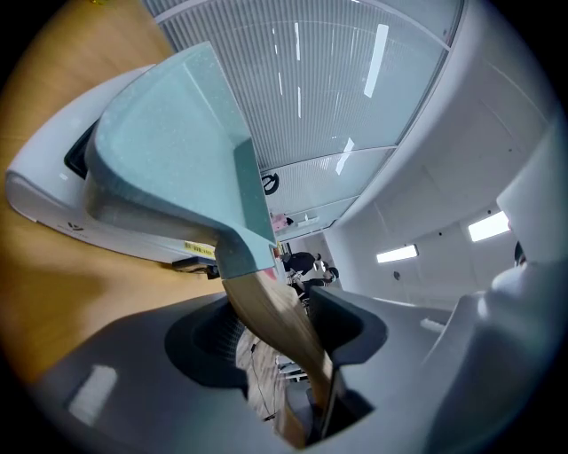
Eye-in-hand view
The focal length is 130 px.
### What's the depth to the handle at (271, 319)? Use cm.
~6.1 centimetres

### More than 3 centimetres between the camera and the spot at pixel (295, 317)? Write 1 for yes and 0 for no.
1

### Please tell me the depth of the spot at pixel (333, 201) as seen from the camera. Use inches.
~81.5 inches

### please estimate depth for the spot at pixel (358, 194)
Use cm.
~206.9 centimetres

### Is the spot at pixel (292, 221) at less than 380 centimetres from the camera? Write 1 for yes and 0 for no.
1

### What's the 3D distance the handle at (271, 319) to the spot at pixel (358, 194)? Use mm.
~2458 millimetres

